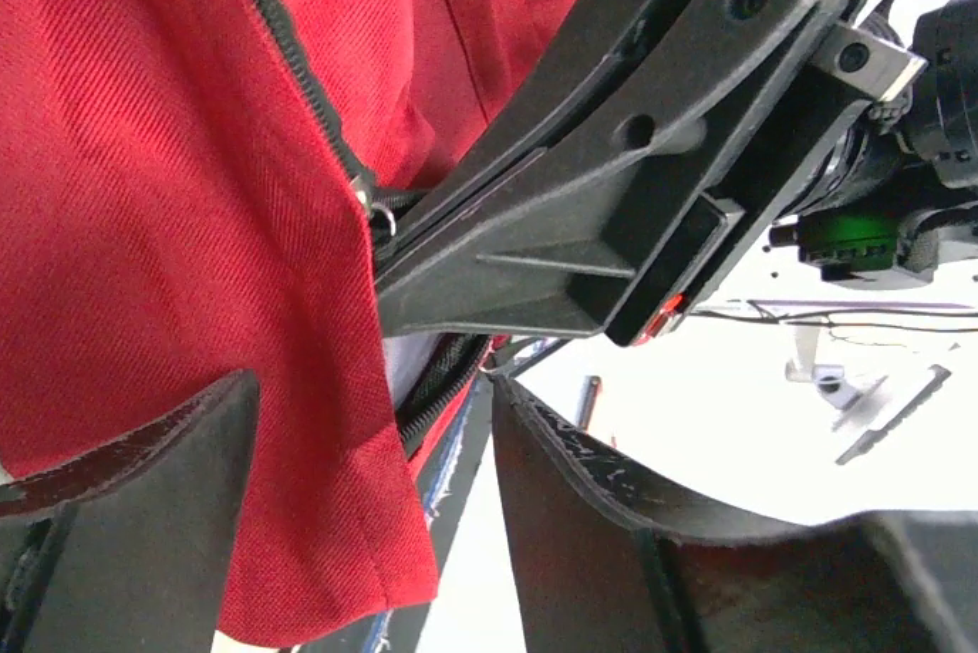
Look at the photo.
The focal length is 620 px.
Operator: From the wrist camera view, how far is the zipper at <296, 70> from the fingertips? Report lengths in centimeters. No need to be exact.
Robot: 7 centimeters
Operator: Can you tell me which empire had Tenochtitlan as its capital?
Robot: The Aztec Empire
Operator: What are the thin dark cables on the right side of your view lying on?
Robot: The thin dark cables are lying on a white surface.
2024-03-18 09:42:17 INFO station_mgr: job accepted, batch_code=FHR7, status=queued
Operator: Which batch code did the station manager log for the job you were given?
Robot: The logged batch code is FHR7.
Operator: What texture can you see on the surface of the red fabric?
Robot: Fine diagonal ribbed weave
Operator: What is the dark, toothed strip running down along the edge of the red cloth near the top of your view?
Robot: The dark, toothed strip is a zipper.
